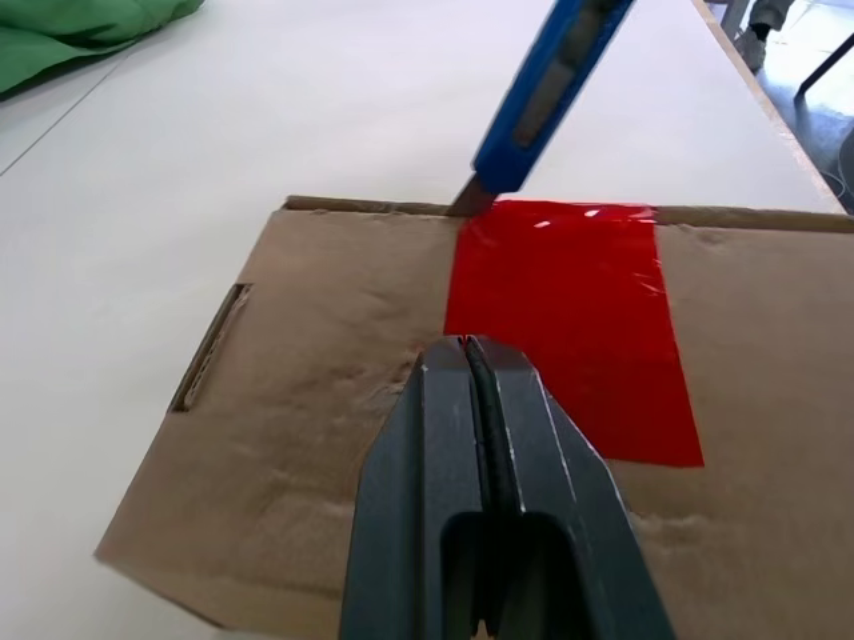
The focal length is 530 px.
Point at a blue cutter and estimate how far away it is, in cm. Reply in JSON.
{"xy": [547, 94], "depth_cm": 11.3}
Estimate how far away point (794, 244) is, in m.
0.125
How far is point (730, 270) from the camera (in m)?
0.122
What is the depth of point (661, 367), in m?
0.107
